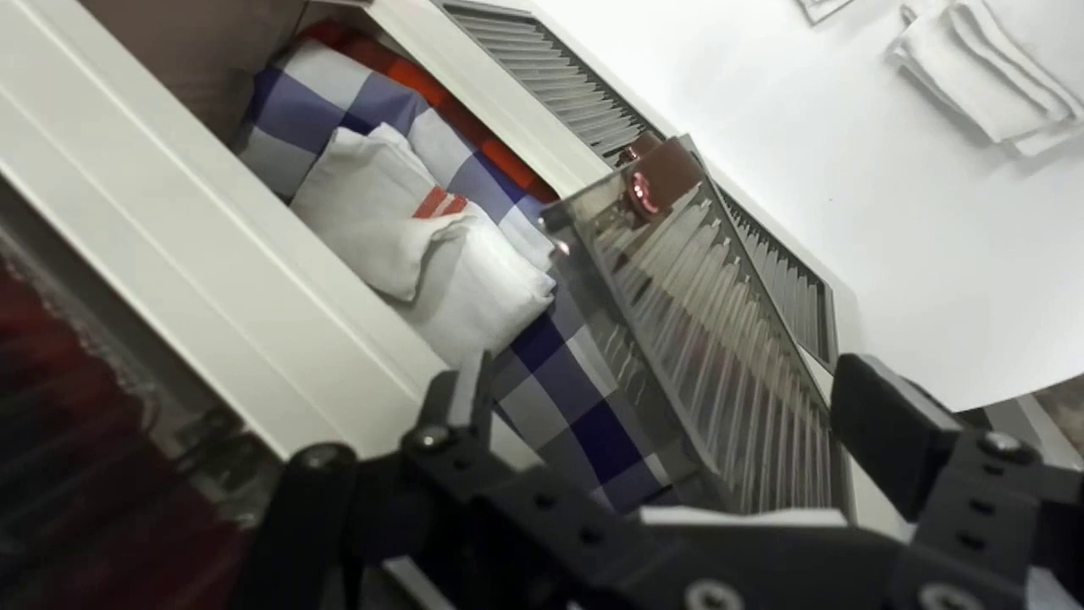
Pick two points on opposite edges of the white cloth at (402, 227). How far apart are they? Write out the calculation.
Actual span ≈ 17.0 cm
Opposite edges: (324, 151), (515, 336)
Span in the image = √((515 − 324)² + (336 − 151)²) = 266 px
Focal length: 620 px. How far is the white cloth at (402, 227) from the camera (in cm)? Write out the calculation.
Distance = focal length × actual span / span in the image = 620 × 17.0 / 266 = 39.6 cm
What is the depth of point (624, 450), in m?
0.396
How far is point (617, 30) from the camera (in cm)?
63.5
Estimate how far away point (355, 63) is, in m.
0.400
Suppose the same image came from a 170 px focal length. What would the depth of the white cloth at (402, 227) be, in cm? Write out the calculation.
Distance = focal length × actual span / span in the image = 170 × 17.0 / 266 = 10.9 cm
